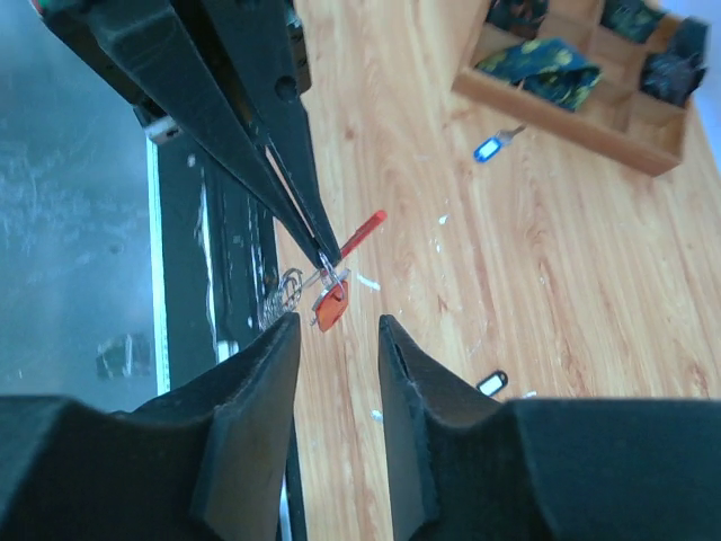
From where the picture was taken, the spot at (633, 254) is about 0.631 metres away.
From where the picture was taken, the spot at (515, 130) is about 0.650 metres away.
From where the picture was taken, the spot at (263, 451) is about 0.092 metres away.
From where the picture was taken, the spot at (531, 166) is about 0.640 metres away.
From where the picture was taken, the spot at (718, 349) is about 0.614 metres away.
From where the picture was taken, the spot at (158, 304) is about 0.512 metres away.
